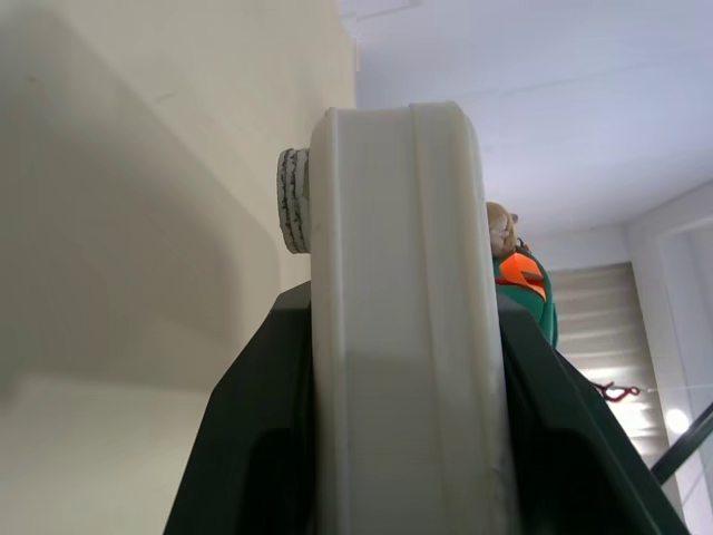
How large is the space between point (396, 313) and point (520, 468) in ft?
0.09

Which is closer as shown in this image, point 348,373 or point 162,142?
point 348,373

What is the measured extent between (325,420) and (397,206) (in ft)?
0.11

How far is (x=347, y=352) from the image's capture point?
0.06m

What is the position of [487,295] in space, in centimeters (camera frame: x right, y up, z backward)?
(1.9, -0.4, -6.5)

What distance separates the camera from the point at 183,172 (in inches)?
6.70

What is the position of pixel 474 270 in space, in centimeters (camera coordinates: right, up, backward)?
(1.7, 0.0, -6.5)

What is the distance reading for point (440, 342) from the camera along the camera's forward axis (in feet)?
0.21

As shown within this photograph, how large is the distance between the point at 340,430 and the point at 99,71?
0.13 meters

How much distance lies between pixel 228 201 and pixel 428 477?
0.555ft

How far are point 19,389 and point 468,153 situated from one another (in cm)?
10.3

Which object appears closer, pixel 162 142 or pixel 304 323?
pixel 304 323

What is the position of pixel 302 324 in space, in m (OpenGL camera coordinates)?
(-0.009, -0.009, -0.071)

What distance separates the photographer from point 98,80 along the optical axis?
0.13m

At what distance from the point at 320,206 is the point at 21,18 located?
0.10 m

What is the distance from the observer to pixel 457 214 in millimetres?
68

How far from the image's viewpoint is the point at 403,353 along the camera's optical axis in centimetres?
6.3

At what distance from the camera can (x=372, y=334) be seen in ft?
0.21

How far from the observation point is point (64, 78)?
118mm

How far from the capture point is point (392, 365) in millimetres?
63
